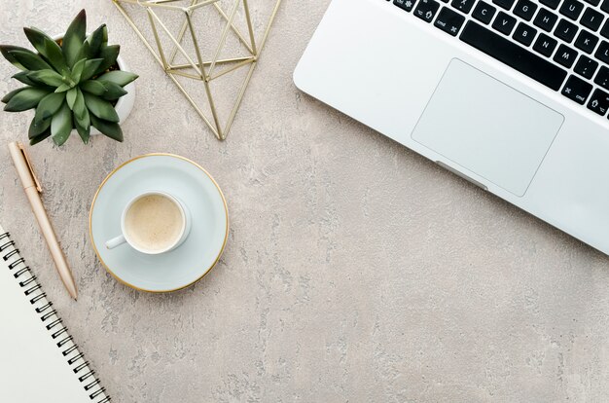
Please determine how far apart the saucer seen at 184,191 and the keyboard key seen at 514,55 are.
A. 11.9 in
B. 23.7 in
A

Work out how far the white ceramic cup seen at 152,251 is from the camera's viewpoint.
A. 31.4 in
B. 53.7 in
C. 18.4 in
A

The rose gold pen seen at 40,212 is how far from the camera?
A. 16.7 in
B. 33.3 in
B

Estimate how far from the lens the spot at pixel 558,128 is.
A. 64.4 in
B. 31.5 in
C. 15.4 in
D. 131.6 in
B

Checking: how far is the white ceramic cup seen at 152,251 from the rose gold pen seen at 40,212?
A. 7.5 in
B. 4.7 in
B

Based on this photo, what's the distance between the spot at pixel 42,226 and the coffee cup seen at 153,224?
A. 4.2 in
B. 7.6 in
A

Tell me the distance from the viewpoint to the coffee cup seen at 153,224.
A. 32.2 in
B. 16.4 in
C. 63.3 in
A

